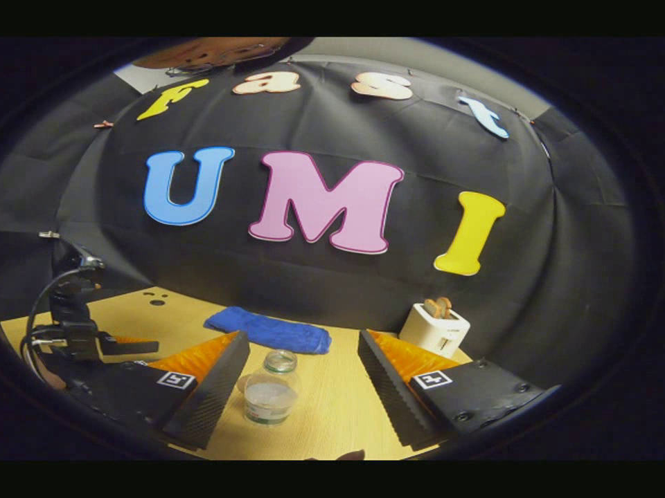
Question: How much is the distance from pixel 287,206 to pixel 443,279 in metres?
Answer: 0.550

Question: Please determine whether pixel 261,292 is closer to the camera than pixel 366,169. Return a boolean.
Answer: False

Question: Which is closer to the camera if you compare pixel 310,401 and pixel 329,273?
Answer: pixel 310,401

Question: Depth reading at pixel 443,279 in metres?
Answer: 0.609

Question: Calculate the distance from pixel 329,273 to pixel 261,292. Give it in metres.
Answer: 0.231

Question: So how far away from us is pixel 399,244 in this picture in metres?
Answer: 0.586

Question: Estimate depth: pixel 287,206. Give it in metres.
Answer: 0.556

